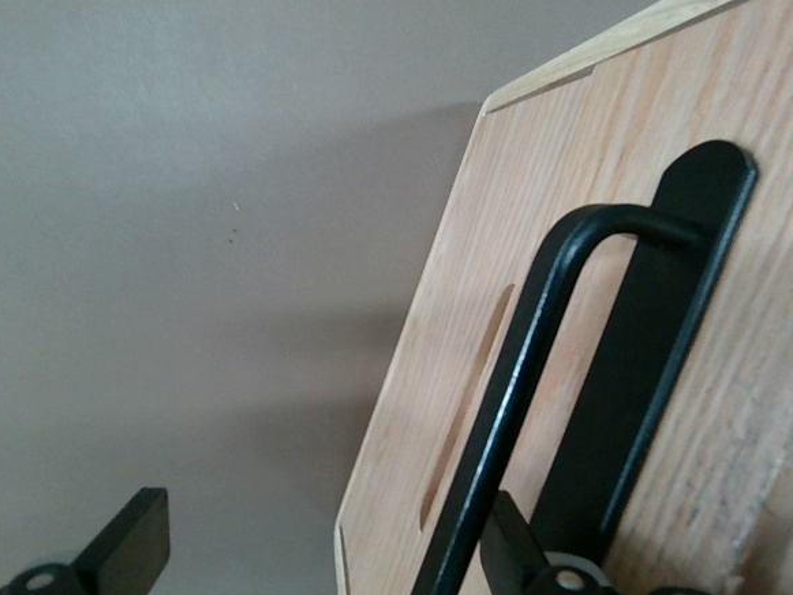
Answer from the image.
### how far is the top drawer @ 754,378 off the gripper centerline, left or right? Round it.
Roughly 9 cm to the right for the top drawer @ 754,378.

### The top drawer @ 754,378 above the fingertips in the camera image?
Yes.

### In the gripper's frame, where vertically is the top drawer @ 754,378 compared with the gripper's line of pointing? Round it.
5 cm up.

